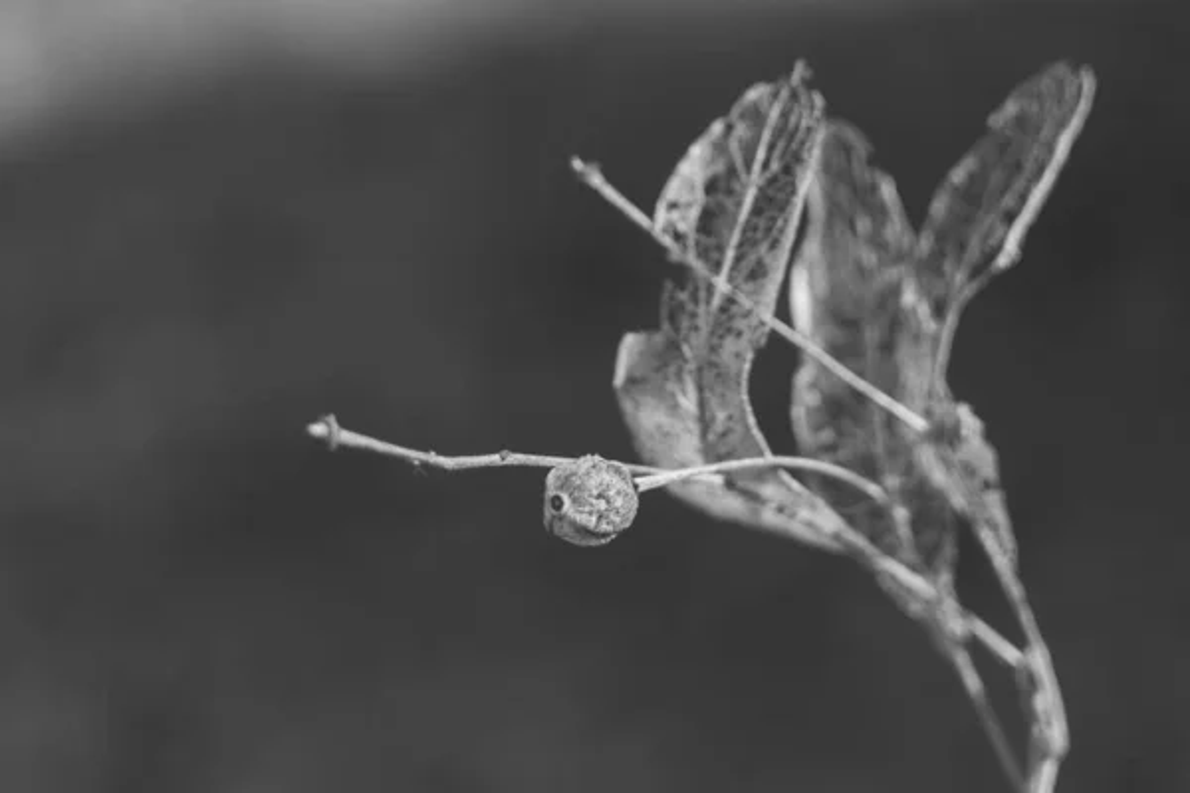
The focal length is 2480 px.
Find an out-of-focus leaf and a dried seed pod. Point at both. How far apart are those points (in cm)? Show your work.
Out-of-focus leaf: pixel (713, 326), depth ≈ 20.8 cm
Dried seed pod: pixel (590, 500), depth ≈ 17.7 cm
Offset across the image ≈ 1.7 cm
Depth offset = 20.8 − 17.7 = 3.1 cm
Distance = √(offset across the image² + depth offset²) = √(1.7² + 3.1²) = 3.5 cm
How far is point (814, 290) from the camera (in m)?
0.240
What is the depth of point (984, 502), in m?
0.219
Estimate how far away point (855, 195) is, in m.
0.237
